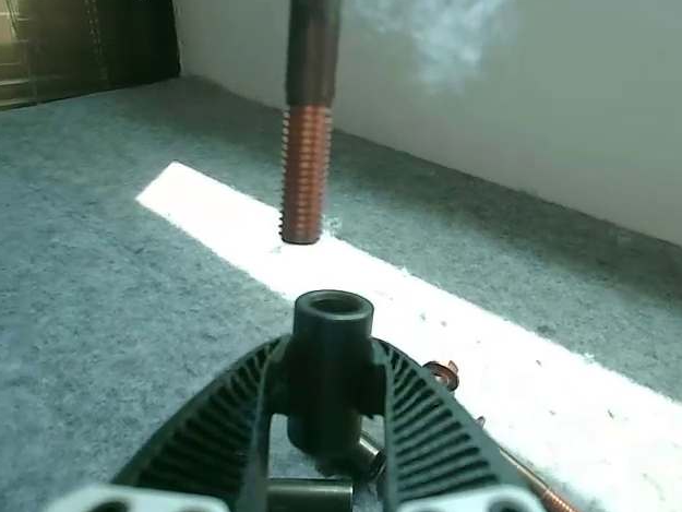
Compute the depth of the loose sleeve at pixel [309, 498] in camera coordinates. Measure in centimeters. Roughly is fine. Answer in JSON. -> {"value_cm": 19}
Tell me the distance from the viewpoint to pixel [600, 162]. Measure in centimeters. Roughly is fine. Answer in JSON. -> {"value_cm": 40}
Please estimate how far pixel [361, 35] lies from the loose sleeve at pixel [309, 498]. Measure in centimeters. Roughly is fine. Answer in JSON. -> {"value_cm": 44}
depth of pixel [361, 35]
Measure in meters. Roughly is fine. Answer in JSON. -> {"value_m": 0.50}
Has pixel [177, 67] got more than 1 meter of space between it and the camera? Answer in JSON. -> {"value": false}
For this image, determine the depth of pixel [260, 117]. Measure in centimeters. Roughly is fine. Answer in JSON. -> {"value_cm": 59}
